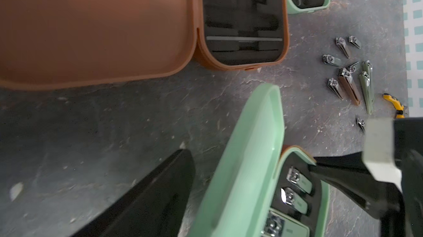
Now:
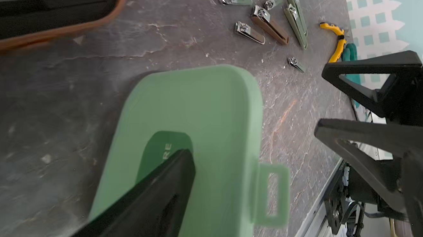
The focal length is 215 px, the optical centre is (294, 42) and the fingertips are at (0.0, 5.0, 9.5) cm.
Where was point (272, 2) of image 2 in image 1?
[354, 67]
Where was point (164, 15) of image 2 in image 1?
[294, 63]
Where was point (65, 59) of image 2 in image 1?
[252, 80]
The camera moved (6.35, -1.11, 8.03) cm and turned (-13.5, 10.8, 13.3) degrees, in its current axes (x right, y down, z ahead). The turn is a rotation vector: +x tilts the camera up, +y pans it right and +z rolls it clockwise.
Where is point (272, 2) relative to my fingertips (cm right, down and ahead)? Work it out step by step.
In image 1: (354, 67)
Lens distortion: small
With the camera's turn undone = (354, 67) rotated by (13.5, -10.8, -13.3) degrees = (311, 7)
Parallax in x = 311 − 272 = 39 px
Pixels from centre = 311 − 294 = 17 px
Depth = (focal length × move right − pixels from centre × move ahead) ÷ parallax = (215 × 6.35 − 17 × 8.03) ÷ 39 = (1365.25 − 136.51) ÷ 39 = 1228.74 ÷ 39 = 31.5 cm
Right of the camera ≈ -3.2 cm
Down from the camera ≈ -5.5 cm
Offset = (right, down, depth) − fingertips = (-3.2, -5.5, 31.5) − (0.0, 5.0, 9.5) = (-3.2, -10.5, 22.0) cm
Would closing now pinch that exact spot? no
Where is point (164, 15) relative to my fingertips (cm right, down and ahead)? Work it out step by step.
In image 1: (294, 63)
Lens distortion: small
With the camera's turn undone = (294, 63) rotated by (13.5, -10.8, -13.3) degrees = (252, 17)
Parallax in x = 252 − 164 = 88 px
Pixels from centre = 252 − 294 = -42 px
Depth = (focal length × move right − pixels from centre × move ahead) ÷ parallax = (215 × 6.35 − (-42) × 8.03) ÷ 88 = (1365.25 − (-337.26)) ÷ 88 = 1702.51 ÷ 88 = 19.3 cm
Right of the camera ≈ -11.7 cm
Down from the camera ≈ -2.3 cm
Offset = (right, down, depth) − fingertips = (-11.7, -2.3, 19.3) − (0.0, 5.0, 9.5) = (-11.7, -7.3, 9.8) cm
Would closing now pinch that exact spot? no
